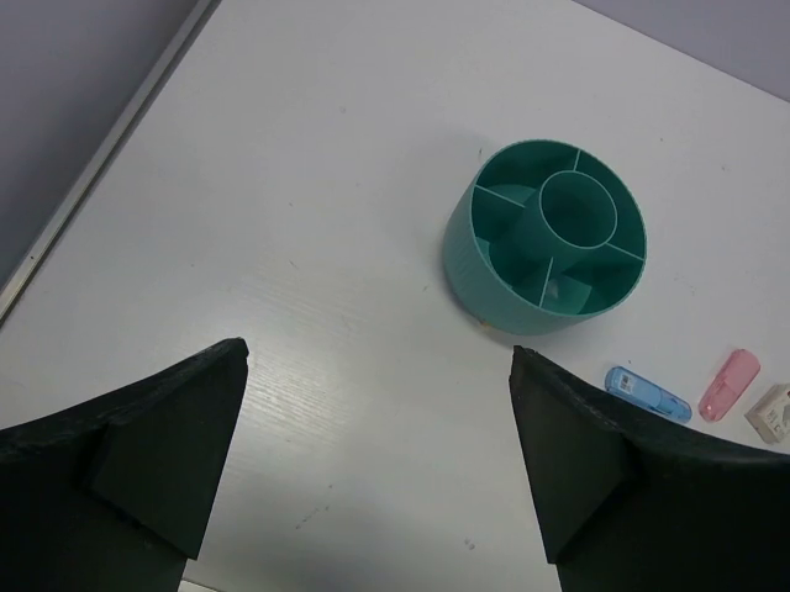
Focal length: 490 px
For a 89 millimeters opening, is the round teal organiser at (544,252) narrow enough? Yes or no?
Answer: no
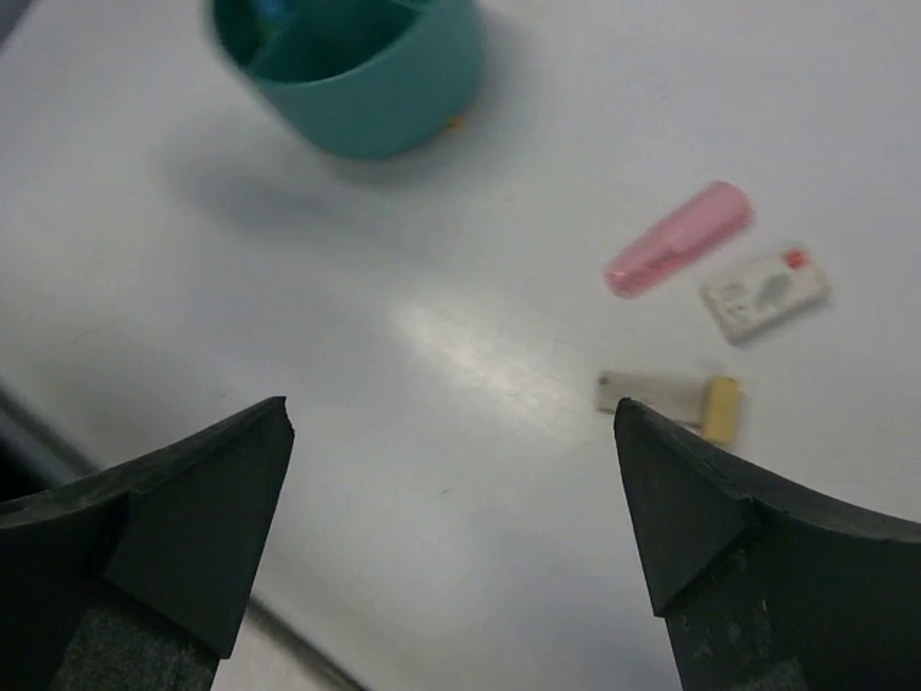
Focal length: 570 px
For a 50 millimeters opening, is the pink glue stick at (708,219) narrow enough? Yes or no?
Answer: yes
